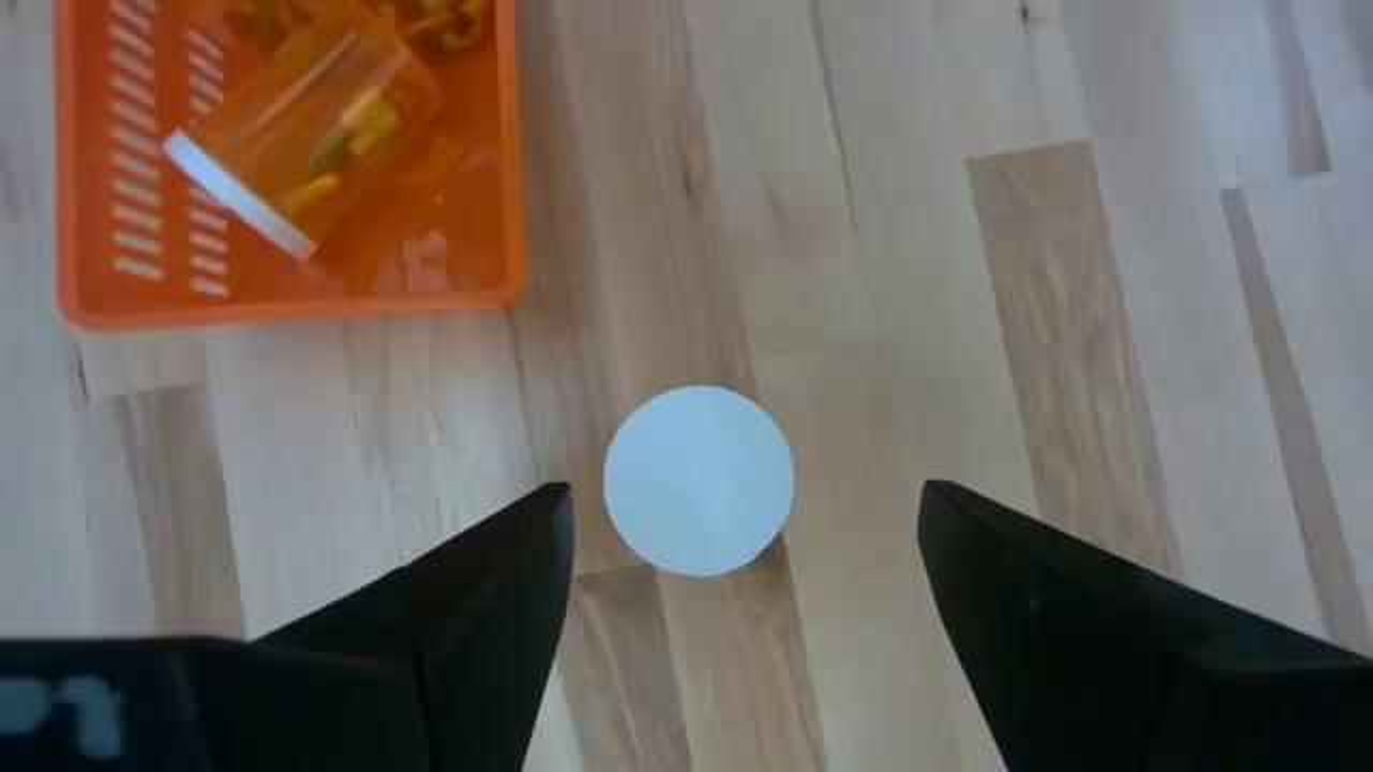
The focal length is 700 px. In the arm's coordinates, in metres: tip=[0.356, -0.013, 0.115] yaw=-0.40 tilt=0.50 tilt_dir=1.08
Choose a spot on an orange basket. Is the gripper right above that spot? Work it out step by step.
Orange basket: at (164, 266)
Going straight down, the gripper lands at: (725, 507)
Gap right in the picture: about -0.157 m
Gap up in the picture: about 0.067 m
Picture right, in the arm's axes = (cos(yaw), sin(yaw)) = (cos(-0.40), sin(-0.40)) = (0.921, -0.389)
Picture up, in the arm's axes = (-sin(yaw), cos(yaw)) = (0.389, 0.921)
Move = gap right * picture right + gap up * picture up = -0.157 * (0.921, -0.389) + 0.067 * (0.389, 0.921) = (-0.119, 0.123) m
Target = tip + move = (0.356, -0.013) + (-0.119, 0.123) = (0.237, 0.110) m
Length of the move = sqrt((-0.119)^2 + 0.123^2) = 0.171 m
Lined up (within 0.02 m)? 0.171 >= 0.02, so no
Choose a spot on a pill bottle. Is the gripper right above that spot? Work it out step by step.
Pill bottle: at (292, 149)
Going straight down, the gripper lands at: (725, 507)
Gap right in the picture: about -0.124 m
Gap up in the picture: about 0.104 m
Picture right, in the arm's axes = (cos(yaw), sin(yaw)) = (cos(-0.40), sin(-0.40)) = (0.921, -0.389)
Picture up, in the arm's axes = (-sin(yaw), cos(yaw)) = (0.389, 0.921)
Move = gap right * picture right + gap up * picture up = -0.124 * (0.921, -0.389) + 0.104 * (0.389, 0.921) = (-0.074, 0.144) m
Target = tip + move = (0.356, -0.013) + (-0.074, 0.144) = (0.282, 0.131) m
Length of the move = sqrt((-0.074)^2 + 0.144^2) = 0.162 m
Lined up (within 0.02 m)? 0.162 >= 0.02, so no
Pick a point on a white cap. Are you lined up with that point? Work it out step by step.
White cap: at (183, 151)
Going straight down, the gripper lands at: (725, 507)
Gap right in the picture: about -0.144 m
Gap up in the picture: about 0.094 m
Picture right, in the arm's axes = (cos(yaw), sin(yaw)) = (cos(-0.40), sin(-0.40)) = (0.921, -0.389)
Picture up, in the arm's axes = (-sin(yaw), cos(yaw)) = (0.389, 0.921)
Move = gap right * picture right + gap up * picture up = -0.144 * (0.921, -0.389) + 0.094 * (0.389, 0.921) = (-0.096, 0.143) m
Target = tip + move = (0.356, -0.013) + (-0.096, 0.143) = (0.260, 0.130) m
Length of the move = sqrt((-0.096)^2 + 0.143^2) = 0.172 m
Lined up (within 0.02 m)? 0.172 >= 0.02, so no
